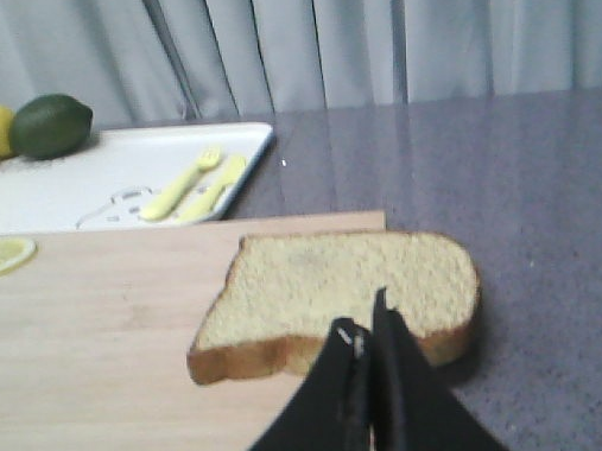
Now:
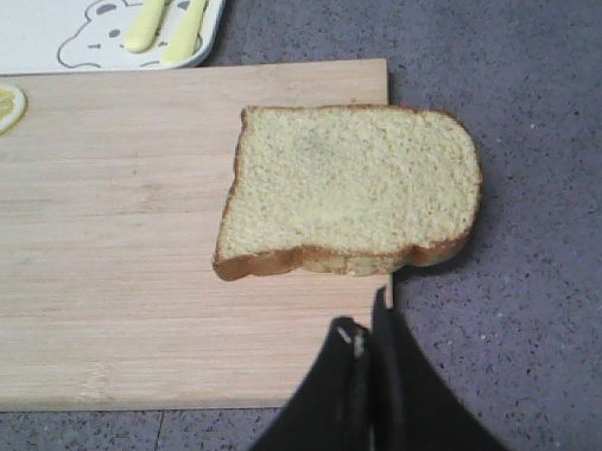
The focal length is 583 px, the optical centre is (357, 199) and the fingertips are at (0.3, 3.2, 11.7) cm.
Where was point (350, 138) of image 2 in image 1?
[345, 253]
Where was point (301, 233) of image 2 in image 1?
[287, 326]
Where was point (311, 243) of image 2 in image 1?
[297, 333]
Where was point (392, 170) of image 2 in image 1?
[386, 275]
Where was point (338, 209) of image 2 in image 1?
[329, 306]
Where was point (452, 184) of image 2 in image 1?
[449, 285]
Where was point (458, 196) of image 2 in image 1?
[456, 295]
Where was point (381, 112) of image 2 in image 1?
[377, 235]
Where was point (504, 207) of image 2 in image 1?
[509, 329]
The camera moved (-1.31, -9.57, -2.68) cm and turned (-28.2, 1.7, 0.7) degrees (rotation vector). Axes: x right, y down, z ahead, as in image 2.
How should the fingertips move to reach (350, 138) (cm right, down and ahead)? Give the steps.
In image 1: (345, 253)
Lens distortion: small
Without the rotation = (345, 253) rotated by (28.2, -1.7, -0.7) degrees = (324, -47)
Parallax in y = -47 - 138 = -185 px
Pixels from centre = -47 - 199 = -246 px
Depth = (focal length * move down - pixels from centre * move ahead) / parallax = (583 * (-9.57) - (-246) * (-2.68)) / (-185) = (-5579.31 - 659.28) / (-185) = -6238.59 / (-185) = 33.7 cm
Right of the camera = (x - centre x) * depth / focal length = (350 - 357) * 33.7 / 583 = -0.4 cm
Down from the camera = (y - centre y) * depth / focal length = (138 - 199) * 33.7 / 583 = -3.5 cm
From the fingertips = (right, down, depth) - fingertips = (-0.4, -3.5, 33.7) - (0.3, 3.2, 11.7) = (-0.7, -6.7, 22.0) cm
Between the fingers? no
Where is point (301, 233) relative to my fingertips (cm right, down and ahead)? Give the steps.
In image 1: (287, 326)
Lens distortion: small
Without the rotation = (287, 326) rotated by (28.2, -1.7, -0.7) degrees = (268, 34)
Parallax in y = 34 - 233 = -199 px
Pixels from centre = 34 - 199 = -165 px
Depth = (focal length * move down - pixels from centre * move ahead) / parallax = (583 * (-9.57) - (-165) * (-2.68)) / (-199) = (-5579.31 - 442.2) / (-199) = -6021.51 / (-199) = 30.3 cm
Right of the camera = (x - centre x) * depth / focal length = (301 - 357) * 30.3 / 583 = -2.9 cm
Down from the camera = (y - centre y) * depth / focal length = (233 - 199) * 30.3 / 583 = 1.8 cm
From the fingertips = (right, down, depth) - fingertips = (-2.9, 1.8, 30.3) - (0.3, 3.2, 11.7) = (-3.2, -1.4, 18.6) cm
Between the fingers? no
